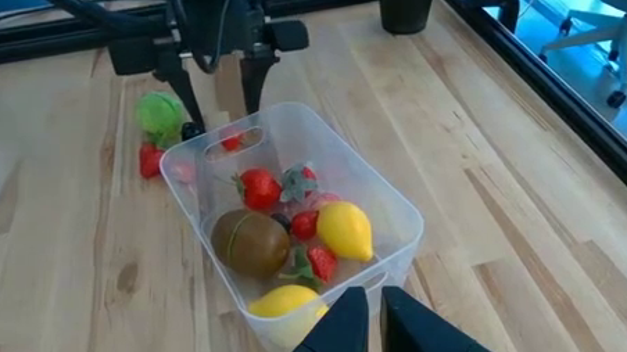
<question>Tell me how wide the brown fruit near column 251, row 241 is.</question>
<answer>About 6.8cm.</answer>
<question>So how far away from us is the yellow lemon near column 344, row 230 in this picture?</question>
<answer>About 33.0cm.</answer>
